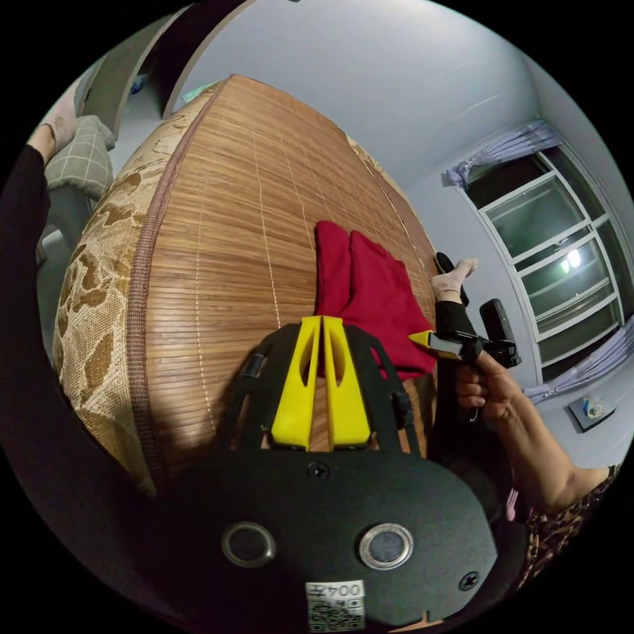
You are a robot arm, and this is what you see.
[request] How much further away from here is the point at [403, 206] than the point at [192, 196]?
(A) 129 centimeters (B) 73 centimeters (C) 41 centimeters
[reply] (A) 129 centimeters
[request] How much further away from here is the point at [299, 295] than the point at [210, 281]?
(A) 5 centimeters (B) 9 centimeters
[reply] (B) 9 centimeters
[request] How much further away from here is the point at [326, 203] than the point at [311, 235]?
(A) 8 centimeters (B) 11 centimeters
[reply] (B) 11 centimeters
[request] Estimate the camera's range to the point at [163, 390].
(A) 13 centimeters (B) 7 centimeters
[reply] (A) 13 centimeters
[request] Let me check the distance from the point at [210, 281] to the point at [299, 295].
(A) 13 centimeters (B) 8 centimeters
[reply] (A) 13 centimeters
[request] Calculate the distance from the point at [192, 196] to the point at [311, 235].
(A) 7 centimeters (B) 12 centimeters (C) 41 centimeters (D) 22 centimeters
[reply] (D) 22 centimeters
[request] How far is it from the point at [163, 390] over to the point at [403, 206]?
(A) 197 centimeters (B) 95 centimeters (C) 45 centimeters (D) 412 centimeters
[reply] (A) 197 centimeters
